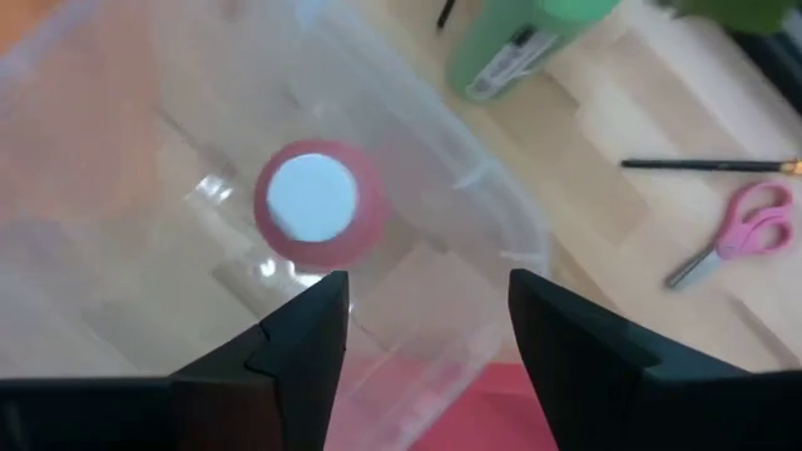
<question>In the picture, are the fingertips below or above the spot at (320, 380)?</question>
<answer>In the picture, the fingertips are above the spot at (320, 380).</answer>
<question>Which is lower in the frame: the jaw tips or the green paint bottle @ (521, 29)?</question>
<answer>The jaw tips are lower in the frame.</answer>
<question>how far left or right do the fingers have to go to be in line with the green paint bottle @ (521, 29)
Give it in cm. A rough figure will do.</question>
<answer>Roughly 5cm to the right.</answer>
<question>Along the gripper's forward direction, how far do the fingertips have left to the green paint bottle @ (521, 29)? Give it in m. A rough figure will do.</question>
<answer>Roughly 0.11m ahead of the tips.</answer>
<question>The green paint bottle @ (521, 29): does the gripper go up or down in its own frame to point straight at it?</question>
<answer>Shift up.</answer>
